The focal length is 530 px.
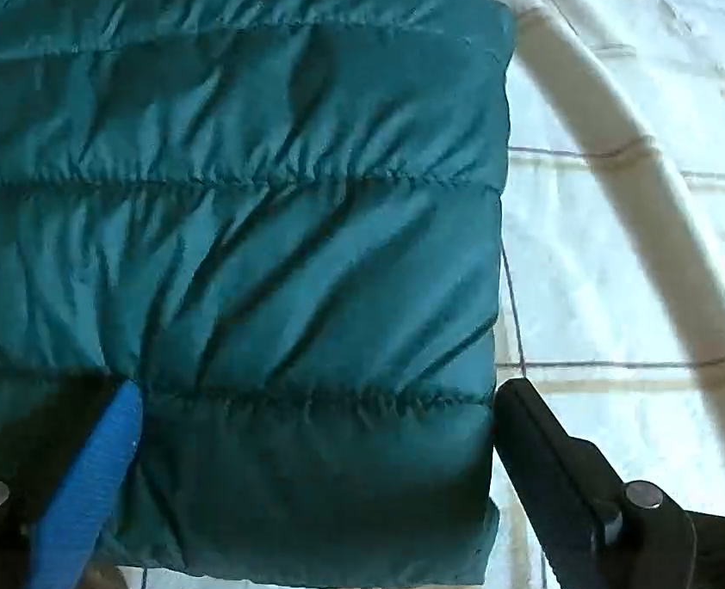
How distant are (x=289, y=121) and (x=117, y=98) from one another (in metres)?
0.042

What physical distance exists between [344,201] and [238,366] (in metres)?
0.038

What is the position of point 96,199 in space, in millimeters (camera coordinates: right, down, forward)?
(-56, -19, 100)

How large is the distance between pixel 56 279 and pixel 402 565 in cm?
9.2

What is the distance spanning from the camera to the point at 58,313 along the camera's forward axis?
96 millimetres

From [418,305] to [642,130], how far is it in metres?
0.163

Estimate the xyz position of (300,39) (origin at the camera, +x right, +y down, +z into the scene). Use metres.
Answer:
(-0.014, -0.060, 0.114)

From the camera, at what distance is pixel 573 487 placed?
0.078 meters

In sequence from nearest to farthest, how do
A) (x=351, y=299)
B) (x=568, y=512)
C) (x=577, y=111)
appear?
1. (x=568, y=512)
2. (x=351, y=299)
3. (x=577, y=111)

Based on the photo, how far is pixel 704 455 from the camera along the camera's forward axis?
0.141 metres

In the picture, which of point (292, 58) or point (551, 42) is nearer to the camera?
point (292, 58)

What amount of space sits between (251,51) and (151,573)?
138 mm

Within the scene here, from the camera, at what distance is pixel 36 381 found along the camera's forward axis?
9.6 centimetres

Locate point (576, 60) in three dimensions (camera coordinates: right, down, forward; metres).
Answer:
(0.106, -0.110, 0.224)

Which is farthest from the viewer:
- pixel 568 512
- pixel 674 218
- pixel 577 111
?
pixel 577 111

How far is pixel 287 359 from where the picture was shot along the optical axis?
97 millimetres

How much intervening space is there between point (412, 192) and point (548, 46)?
184 millimetres

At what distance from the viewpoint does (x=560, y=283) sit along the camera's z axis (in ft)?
0.569

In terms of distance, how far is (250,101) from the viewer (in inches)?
4.24

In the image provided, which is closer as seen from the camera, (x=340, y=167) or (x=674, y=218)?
(x=340, y=167)

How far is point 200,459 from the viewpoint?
0.314 feet

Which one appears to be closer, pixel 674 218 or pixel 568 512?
pixel 568 512

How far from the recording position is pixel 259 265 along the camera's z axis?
0.327 ft
